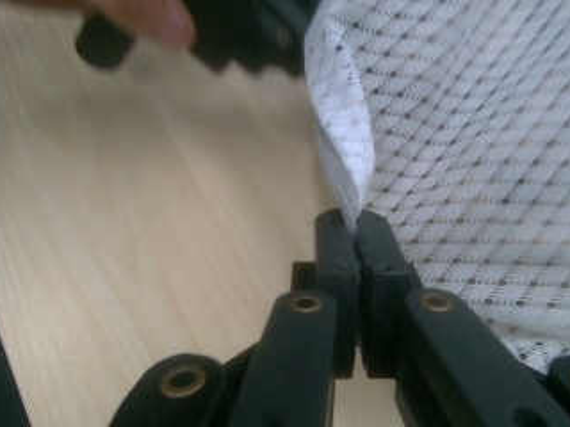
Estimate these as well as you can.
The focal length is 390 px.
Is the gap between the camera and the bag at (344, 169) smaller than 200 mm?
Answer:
yes
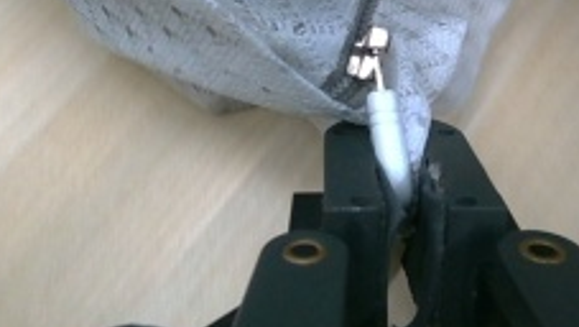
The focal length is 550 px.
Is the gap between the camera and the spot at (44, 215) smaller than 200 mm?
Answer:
yes
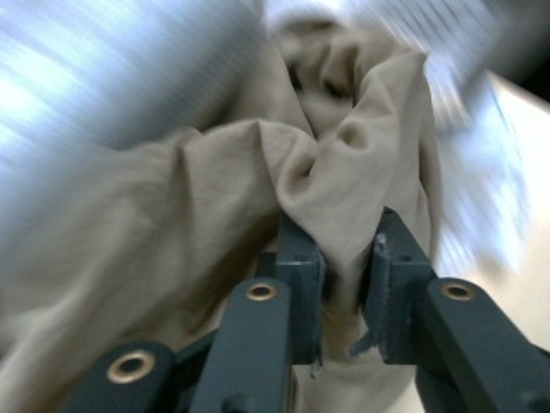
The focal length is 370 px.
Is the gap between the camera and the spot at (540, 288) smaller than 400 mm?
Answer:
yes
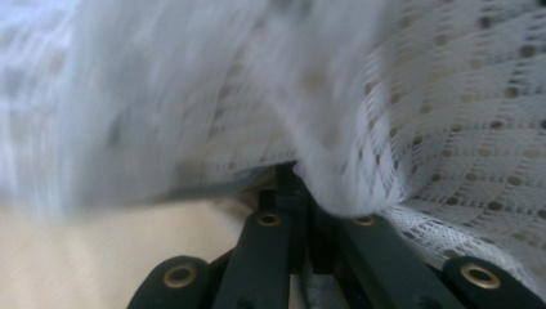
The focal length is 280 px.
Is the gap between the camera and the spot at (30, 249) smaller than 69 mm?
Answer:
no
